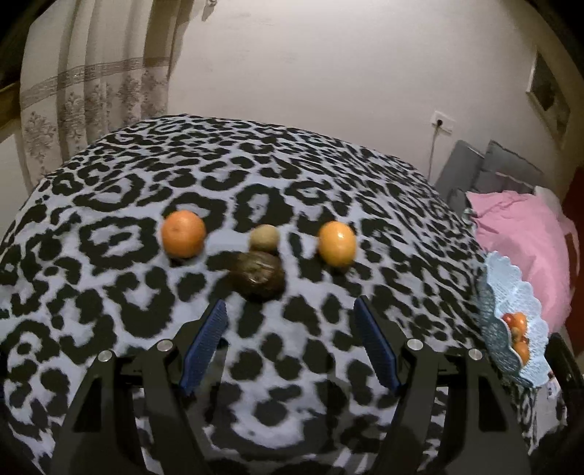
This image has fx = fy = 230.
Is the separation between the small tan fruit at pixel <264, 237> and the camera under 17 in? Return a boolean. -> true
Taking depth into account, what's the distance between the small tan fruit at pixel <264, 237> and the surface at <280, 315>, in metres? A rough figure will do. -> 0.07 m
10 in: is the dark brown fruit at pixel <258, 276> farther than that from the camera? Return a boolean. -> false
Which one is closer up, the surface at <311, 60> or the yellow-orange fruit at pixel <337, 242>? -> The yellow-orange fruit at pixel <337, 242>.
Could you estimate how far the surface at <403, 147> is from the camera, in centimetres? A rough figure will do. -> Roughly 111 cm.
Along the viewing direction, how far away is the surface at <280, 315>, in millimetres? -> Roughly 166 mm.
